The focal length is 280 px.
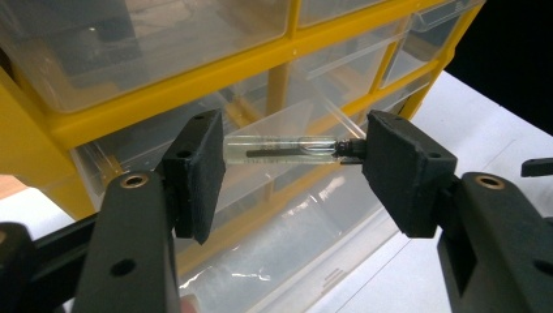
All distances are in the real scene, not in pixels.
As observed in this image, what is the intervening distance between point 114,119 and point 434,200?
0.12 m

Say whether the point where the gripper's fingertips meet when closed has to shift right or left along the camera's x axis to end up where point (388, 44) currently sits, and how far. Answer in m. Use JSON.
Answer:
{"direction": "right", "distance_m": 0.089}

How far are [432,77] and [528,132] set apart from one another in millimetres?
243

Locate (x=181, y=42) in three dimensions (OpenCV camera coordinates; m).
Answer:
(-0.041, -0.050, 0.123)

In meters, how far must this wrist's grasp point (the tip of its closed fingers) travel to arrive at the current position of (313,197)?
0.24

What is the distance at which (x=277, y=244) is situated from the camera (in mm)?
305

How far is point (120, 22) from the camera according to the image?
10.4 cm

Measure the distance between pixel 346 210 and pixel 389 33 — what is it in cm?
20.0

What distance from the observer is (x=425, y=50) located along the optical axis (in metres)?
0.30

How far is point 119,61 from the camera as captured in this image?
11.3cm

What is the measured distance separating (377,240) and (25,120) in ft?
1.04

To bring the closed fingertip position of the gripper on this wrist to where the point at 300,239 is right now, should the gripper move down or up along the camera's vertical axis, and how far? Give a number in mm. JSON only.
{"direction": "down", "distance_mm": 95}

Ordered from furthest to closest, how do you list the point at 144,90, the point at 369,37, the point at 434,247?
the point at 434,247 → the point at 369,37 → the point at 144,90

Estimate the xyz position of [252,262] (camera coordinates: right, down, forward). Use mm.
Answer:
(-25, 109, 291)

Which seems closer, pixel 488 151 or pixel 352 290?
pixel 352 290

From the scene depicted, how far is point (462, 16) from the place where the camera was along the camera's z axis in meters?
0.29

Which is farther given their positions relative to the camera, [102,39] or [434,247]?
[434,247]

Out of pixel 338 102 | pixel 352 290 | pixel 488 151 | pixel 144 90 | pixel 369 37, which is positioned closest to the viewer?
pixel 144 90

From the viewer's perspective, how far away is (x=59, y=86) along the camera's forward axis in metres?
0.11

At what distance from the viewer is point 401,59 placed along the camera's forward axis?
273 mm

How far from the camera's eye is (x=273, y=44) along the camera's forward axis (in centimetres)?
15.2

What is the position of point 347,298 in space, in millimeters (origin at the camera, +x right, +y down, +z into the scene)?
(70, 140, 279)

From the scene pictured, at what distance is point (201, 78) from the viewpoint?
134 millimetres

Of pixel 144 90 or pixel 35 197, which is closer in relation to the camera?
pixel 144 90

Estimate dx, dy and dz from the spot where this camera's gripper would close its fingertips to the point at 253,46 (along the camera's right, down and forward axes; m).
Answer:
(-0.017, -0.053, 0.039)

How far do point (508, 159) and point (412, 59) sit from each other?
0.836 ft

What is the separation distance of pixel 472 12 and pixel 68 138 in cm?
36.6
